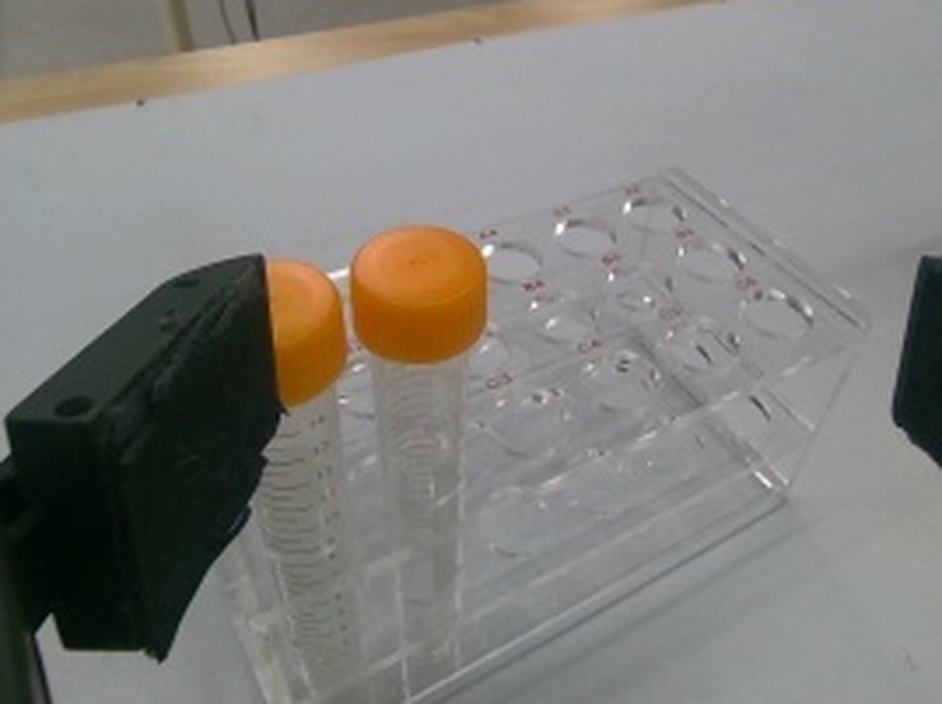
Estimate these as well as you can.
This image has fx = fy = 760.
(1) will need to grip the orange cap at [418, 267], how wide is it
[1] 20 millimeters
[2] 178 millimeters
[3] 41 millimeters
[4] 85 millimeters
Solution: [1] 20 millimeters
